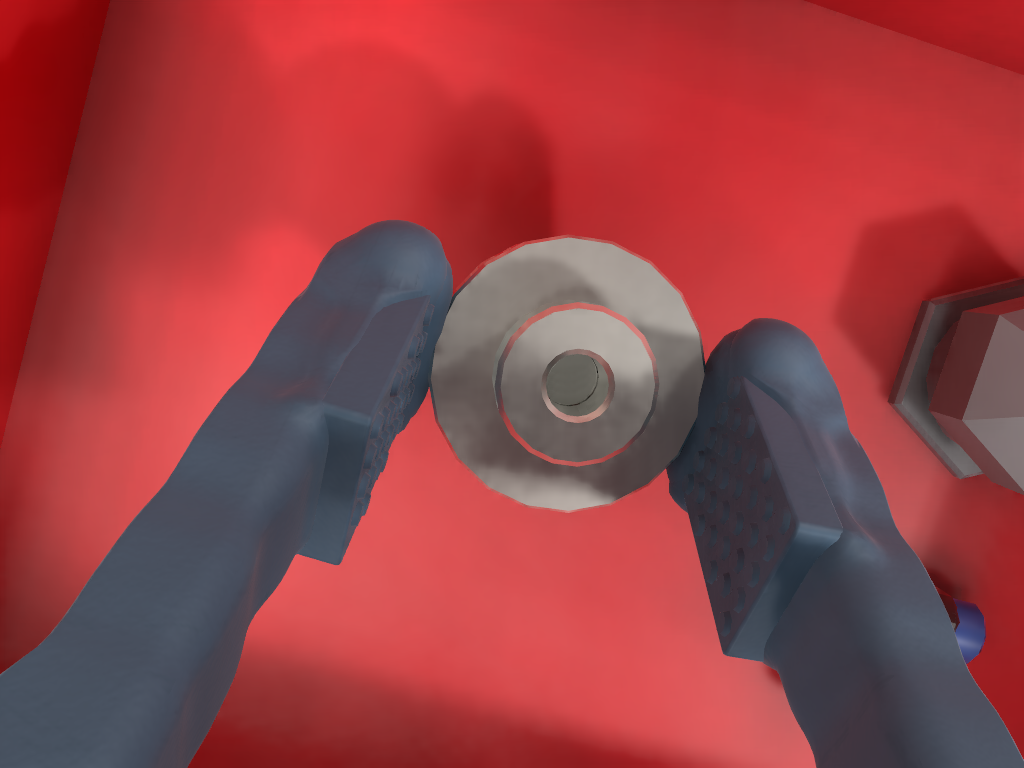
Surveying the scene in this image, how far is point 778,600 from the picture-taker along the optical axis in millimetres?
107

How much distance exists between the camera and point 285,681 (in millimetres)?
192

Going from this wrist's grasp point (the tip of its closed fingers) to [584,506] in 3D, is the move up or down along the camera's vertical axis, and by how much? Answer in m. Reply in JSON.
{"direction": "down", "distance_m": 0.020}

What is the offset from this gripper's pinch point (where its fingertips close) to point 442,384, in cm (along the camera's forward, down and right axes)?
(-0.7, 0.3, -1.7)

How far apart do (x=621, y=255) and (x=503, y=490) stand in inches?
1.40

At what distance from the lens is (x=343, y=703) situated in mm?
193

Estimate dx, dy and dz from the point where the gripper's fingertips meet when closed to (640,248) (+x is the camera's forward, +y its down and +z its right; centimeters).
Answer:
(5.0, -2.4, 1.7)

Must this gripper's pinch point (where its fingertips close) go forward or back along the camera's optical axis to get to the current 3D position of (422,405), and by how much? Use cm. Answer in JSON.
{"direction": "forward", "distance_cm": 5.1}

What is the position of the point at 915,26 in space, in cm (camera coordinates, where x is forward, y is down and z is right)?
(17.7, -6.6, 7.4)

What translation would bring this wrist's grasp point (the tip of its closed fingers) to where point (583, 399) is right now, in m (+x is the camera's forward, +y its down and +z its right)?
(-0.004, 0.005, 0.002)

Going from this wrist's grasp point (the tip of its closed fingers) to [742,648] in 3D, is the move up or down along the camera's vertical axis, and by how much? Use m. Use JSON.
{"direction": "down", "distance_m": 0.033}

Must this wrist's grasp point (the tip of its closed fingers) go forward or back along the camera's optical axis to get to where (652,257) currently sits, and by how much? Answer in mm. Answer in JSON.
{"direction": "forward", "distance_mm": 50}

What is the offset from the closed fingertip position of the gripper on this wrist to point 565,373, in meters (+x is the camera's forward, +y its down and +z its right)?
(-0.004, 0.001, 0.000)

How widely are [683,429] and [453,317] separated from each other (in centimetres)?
3.5

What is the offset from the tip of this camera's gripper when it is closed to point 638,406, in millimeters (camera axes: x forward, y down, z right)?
(-15, 5, 8)

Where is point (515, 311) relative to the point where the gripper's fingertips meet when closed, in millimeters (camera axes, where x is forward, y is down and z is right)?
(-7, -7, -7)

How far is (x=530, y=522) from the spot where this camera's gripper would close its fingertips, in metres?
0.063

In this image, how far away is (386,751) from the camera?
19.5cm

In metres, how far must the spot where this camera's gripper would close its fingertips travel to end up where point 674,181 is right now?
0.065

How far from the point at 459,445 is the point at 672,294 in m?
0.035
